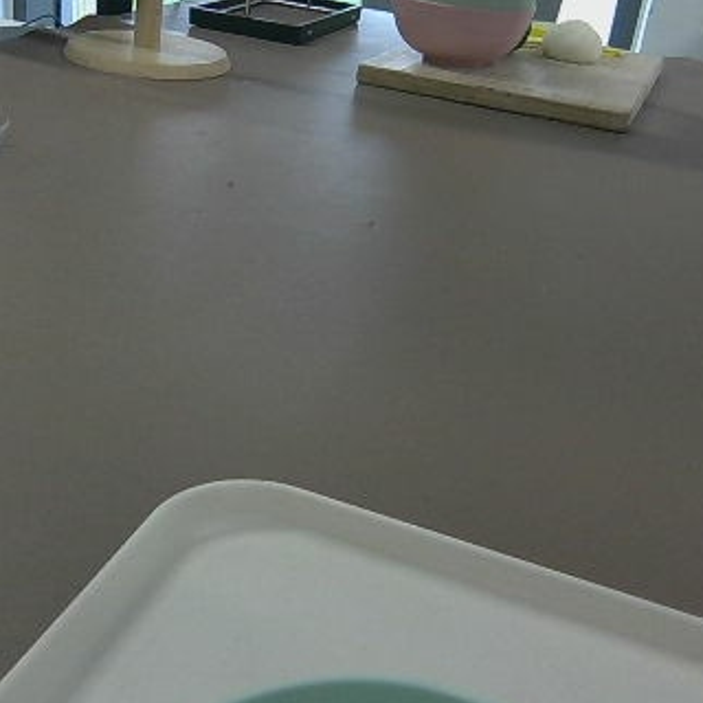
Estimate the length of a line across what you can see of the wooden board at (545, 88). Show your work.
Physical size ~ 25.8 cm
Endpoints: (358, 80), (646, 93)
Size in the image = sqrt((646 - 358)**2 + (93 - 80)**2) = 288 px
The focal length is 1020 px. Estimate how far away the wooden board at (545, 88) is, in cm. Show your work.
Depth = focal length * physical size / size in the image = 1020 * 25.8 / 288 = 91.4 cm
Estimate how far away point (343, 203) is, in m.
0.615
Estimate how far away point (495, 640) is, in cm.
28.0
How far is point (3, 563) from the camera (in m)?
0.294
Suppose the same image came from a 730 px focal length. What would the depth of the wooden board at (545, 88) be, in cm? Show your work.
Depth = focal length * physical size / size in the image = 730 * 25.8 / 288 = 65.4 cm
